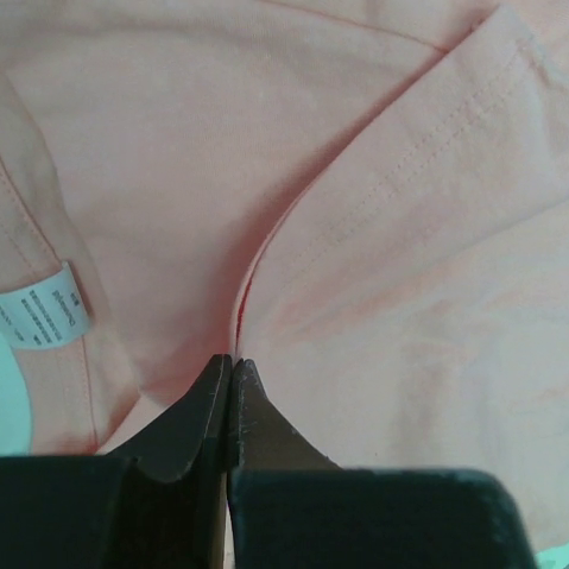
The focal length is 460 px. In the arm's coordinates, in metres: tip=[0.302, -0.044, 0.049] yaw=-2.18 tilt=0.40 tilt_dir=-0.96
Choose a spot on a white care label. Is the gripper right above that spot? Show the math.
White care label: at (42, 315)
Where the gripper would land: (224, 311)
Error right in the picture ≈ -0.064 m
Error up in the picture ≈ 0.008 m
Picture right, in the arm's axes = (cos(yaw), sin(yaw)) = (cos(-2.18), sin(-2.18)) = (-0.572, -0.820)
Picture up, in the arm's axes = (-sin(yaw), cos(yaw)) = (0.820, -0.572)
Move = error right × picture right + error up × picture up = -0.064 × (-0.572, -0.820) + 0.008 × (0.820, -0.572) = (0.043, 0.048) m
New position = tip + move = (0.302, -0.044) + (0.043, 0.048) = (0.345, 0.004) m
Length of the move = √(0.043² + 0.048²) = 0.064 m
Lined up (within 0.02 m)? 0.064 ≥ 0.02, so no
